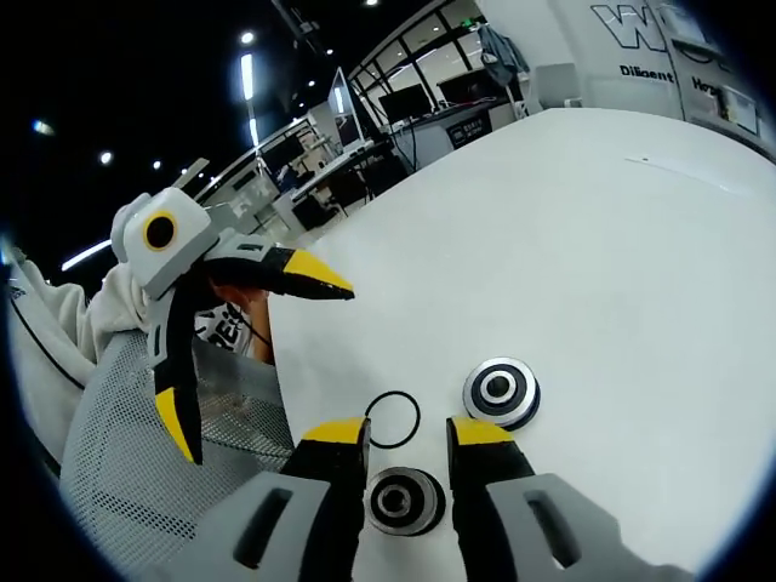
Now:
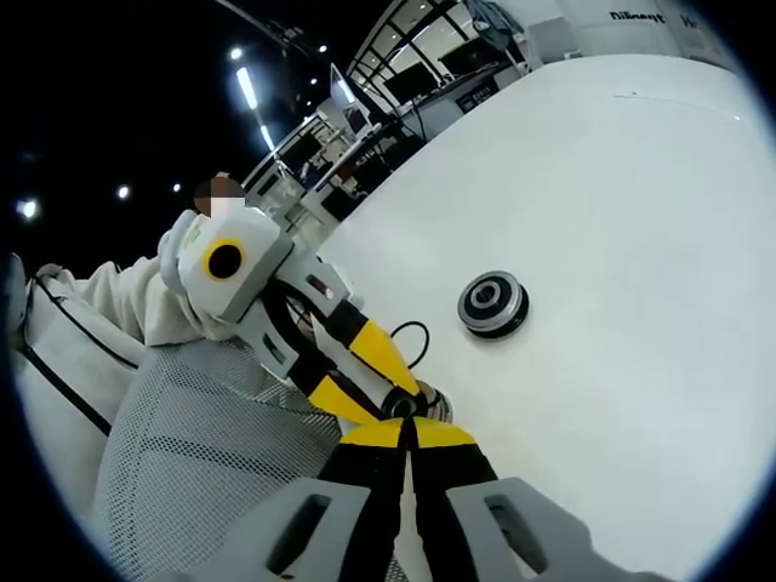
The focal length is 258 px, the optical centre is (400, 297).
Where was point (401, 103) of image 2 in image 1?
[391, 122]
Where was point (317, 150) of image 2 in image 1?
[298, 155]
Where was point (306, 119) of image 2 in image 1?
[295, 120]
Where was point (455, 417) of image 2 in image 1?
hidden
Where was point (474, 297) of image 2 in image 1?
[484, 387]
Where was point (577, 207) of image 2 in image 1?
[592, 286]
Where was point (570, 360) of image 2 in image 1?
[577, 461]
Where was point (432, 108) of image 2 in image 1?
[421, 132]
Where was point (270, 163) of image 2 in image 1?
[251, 158]
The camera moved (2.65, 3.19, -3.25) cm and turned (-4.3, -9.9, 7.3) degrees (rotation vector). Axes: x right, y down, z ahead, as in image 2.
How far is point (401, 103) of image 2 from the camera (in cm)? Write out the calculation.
Same point in image 1: (391, 122)
Lens distortion: too large to triangulate
Depth ≈ 197.2 cm
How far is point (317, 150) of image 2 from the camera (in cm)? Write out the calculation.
Same point in image 1: (298, 155)
Lens distortion: too large to triangulate
Depth ≈ 296.0 cm
